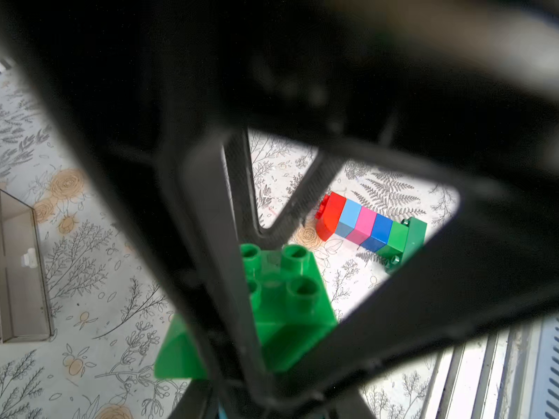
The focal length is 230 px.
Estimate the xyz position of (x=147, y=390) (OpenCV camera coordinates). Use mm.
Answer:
(-126, 161, 216)

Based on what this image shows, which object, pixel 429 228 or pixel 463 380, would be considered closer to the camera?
pixel 463 380

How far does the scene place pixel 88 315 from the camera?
0.23 m

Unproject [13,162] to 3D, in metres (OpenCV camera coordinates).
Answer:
(-0.352, -0.058, 0.293)

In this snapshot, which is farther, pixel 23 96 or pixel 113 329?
pixel 23 96

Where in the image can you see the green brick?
(288, 294)

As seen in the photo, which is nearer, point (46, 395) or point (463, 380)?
point (46, 395)

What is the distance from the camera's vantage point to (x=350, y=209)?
0.939ft

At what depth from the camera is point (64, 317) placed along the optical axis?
0.23m

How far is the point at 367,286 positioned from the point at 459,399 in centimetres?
12.9

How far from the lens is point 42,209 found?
27.2cm

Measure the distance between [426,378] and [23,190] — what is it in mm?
507

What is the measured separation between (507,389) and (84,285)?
45.7cm

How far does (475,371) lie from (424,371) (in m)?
0.06

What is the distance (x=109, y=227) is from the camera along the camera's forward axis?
274 millimetres

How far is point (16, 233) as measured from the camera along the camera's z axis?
0.23m

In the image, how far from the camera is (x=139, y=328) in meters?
0.24

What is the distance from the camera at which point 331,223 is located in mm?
276
